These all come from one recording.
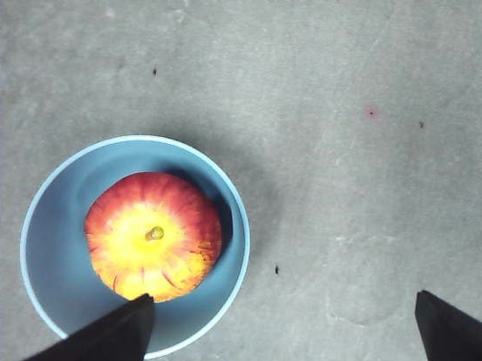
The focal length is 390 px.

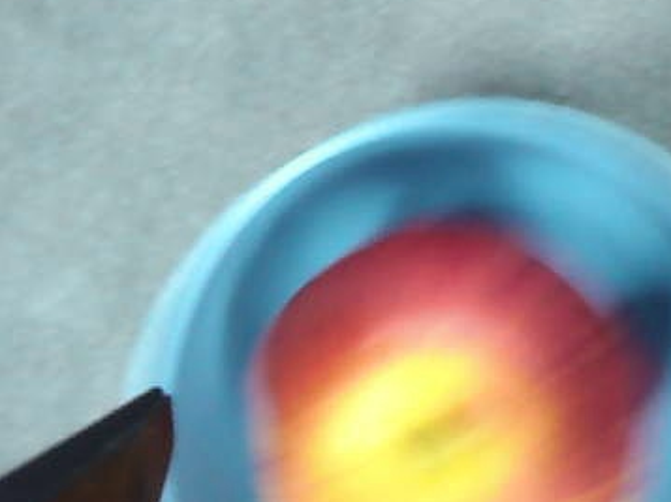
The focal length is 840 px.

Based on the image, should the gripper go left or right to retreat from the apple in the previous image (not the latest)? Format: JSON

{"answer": "right"}

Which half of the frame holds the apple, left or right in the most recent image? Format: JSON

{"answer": "right"}

